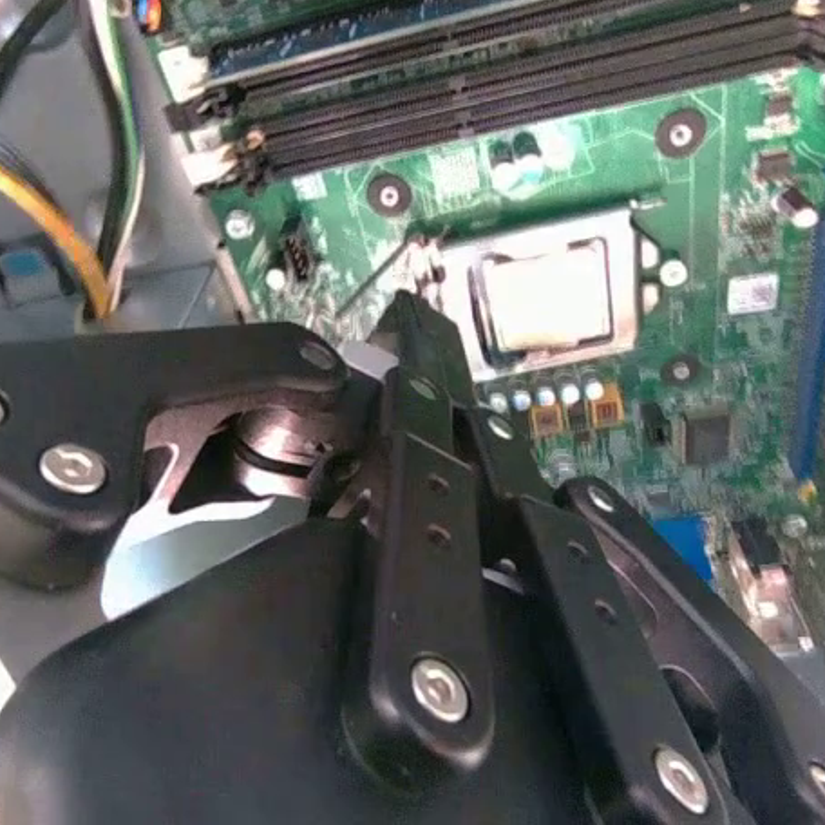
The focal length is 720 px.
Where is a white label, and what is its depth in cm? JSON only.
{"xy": [751, 292], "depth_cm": 20.3}
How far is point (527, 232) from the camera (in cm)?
19.2
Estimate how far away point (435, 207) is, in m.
0.196
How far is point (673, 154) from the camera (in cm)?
18.1
